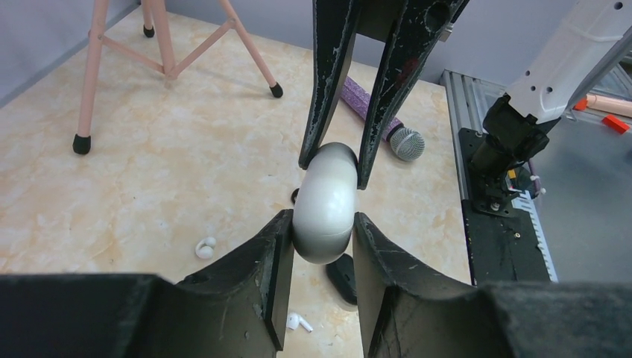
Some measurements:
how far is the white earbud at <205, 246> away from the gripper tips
281 mm from the fingertips.

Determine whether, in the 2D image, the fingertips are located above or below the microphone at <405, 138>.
In the 2D image, the fingertips are below the microphone at <405, 138>.

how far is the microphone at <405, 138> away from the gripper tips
409 mm from the fingertips.

